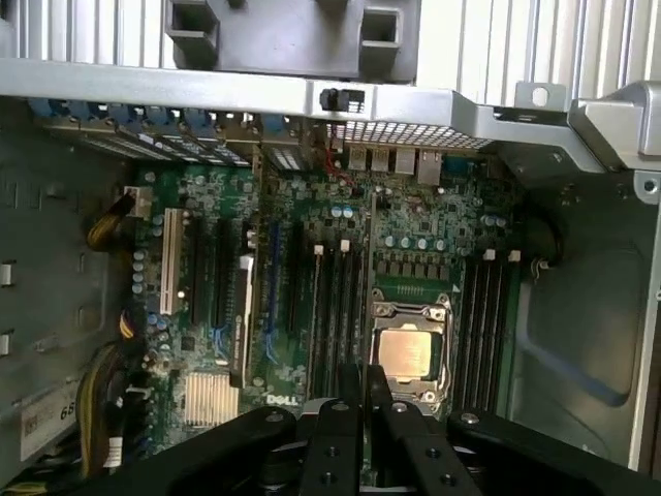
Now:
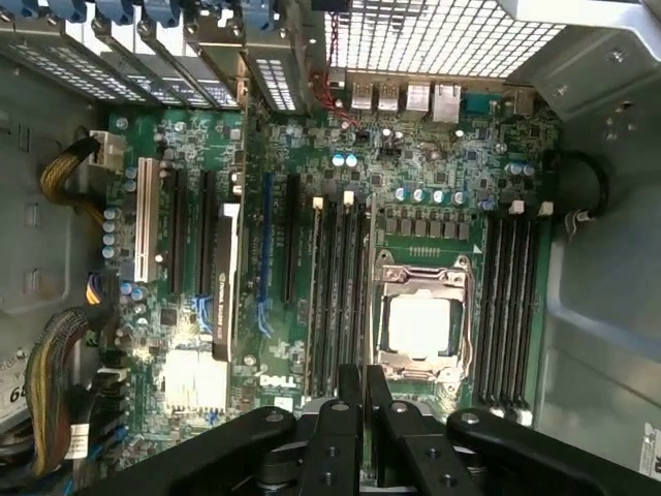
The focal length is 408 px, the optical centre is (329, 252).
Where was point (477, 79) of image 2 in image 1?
[455, 149]
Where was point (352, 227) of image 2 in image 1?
[348, 269]
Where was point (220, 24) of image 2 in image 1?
[242, 125]
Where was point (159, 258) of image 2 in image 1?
[181, 294]
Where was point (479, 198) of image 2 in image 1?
[458, 245]
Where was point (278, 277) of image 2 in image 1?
[283, 311]
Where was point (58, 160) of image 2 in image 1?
[103, 219]
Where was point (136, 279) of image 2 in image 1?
[162, 312]
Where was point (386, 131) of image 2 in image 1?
[378, 188]
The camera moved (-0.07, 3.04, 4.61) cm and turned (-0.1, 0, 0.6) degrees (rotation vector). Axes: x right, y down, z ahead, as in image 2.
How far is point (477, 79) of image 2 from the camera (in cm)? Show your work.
In image 1: (455, 149)
Lens distortion: small
Corrected for the turn = (455, 149) rotated by (0.1, 0, -0.6) degrees = (454, 147)
Shift in y = 147 - 79 = 68 px
Pixels from centre = 147 - 252 = -105 px
Depth = (focal length · move down - pixels from centre · move ahead) / shift = (408 · 3.04 - (-105) · 4.61) / 68 = (1240.32 - (-484.05)) / 68 = 1724.37 / 68 = 25.4 cm
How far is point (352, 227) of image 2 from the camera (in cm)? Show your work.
In image 1: (348, 269)
Lens distortion: small
Corrected for the turn = (348, 269) rotated by (0.1, 0, -0.6) degrees = (348, 268)
Shift in y = 268 - 227 = 41 px
Pixels from centre = 268 - 252 = 16 px
Depth = (focal length · move down - pixels from centre · move ahead) / shift = (408 · 3.04 - 16 · 4.61) / 41 = (1240.32 - 73.76) / 41 = 1166.56 / 41 = 28.5 cm
